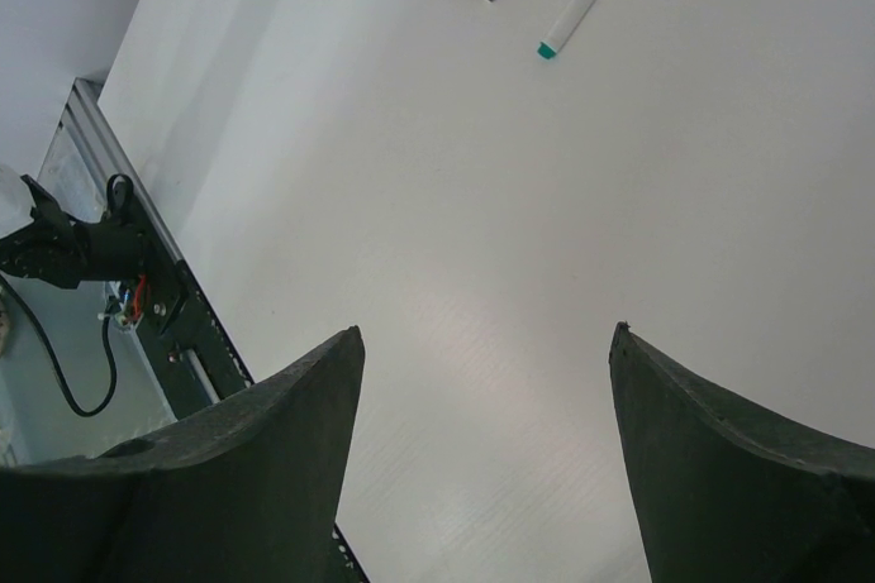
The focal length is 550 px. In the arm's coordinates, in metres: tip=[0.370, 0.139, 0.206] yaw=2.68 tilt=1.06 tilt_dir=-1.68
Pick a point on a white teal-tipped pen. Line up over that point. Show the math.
White teal-tipped pen: at (552, 42)
Where the gripper would land: (665, 326)
Gap right in the picture ≈ -0.064 m
Gap up in the picture ≈ 0.183 m
Picture right, in the arm's axes = (cos(yaw), sin(yaw)) = (cos(2.68), sin(2.68)) = (-0.895, 0.445)
Picture up, in the arm's axes = (-sin(yaw), cos(yaw)) = (-0.445, -0.895)
Move = gap right * picture right + gap up * picture up = -0.064 * (-0.895, 0.445) + 0.183 * (-0.445, -0.895) = (-0.024, -0.192) m
Target = tip + move = (0.370, 0.139) + (-0.024, -0.192) = (0.346, -0.053) m
Distance to move = sqrt((-0.024)^2 + (-0.192)^2) = 0.193 m
Lined up already (within 0.02 m)? 0.193 >= 0.02, so no
